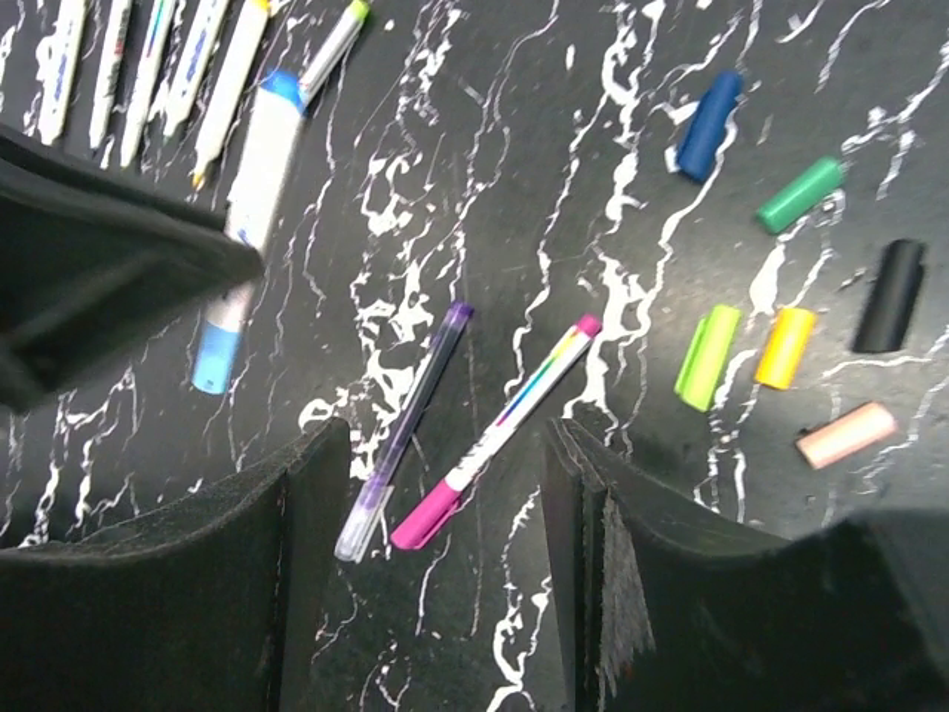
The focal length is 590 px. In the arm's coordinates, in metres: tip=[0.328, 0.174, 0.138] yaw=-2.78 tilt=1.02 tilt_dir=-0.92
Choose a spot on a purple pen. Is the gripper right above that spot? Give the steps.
Purple pen: at (404, 430)
Spot straight below the gripper: (564, 419)
Offset right in the image ≈ -0.077 m
Offset up in the image ≈ -0.005 m
Image right, in the arm's axes = (cos(yaw), sin(yaw)) = (cos(-2.78), sin(-2.78)) = (-0.935, -0.354)
Image up, in the arm's axes = (-sin(yaw), cos(yaw)) = (0.354, -0.935)
Move = offset right * image right + offset up * image up = -0.077 * (-0.935, -0.354) + (-0.005) * (0.354, -0.935) = (0.070, 0.032) m
Goal = tip + move = (0.328, 0.174) + (0.070, 0.032) = (0.398, 0.206) m
Length of the move = sqrt(0.070^2 + 0.032^2) = 0.077 m
Lined up (within 0.02 m)? 0.077 >= 0.02, so no
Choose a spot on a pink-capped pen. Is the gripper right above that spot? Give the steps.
Pink-capped pen: at (497, 430)
Spot straight below the gripper: (564, 419)
Offset right in the image ≈ -0.028 m
Offset up in the image ≈ -0.004 m
Image right, in the arm's axes = (cos(yaw), sin(yaw)) = (cos(-2.78), sin(-2.78)) = (-0.935, -0.354)
Image up, in the arm's axes = (-sin(yaw), cos(yaw)) = (0.354, -0.935)
Move = offset right * image right + offset up * image up = -0.028 * (-0.935, -0.354) + (-0.004) * (0.354, -0.935) = (0.025, 0.014) m
Goal = tip + move = (0.328, 0.174) + (0.025, 0.014) = (0.353, 0.188) m
Length of the move = sqrt(0.025^2 + 0.014^2) = 0.029 m
Lined up (within 0.02 m)? 0.029 >= 0.02, so no
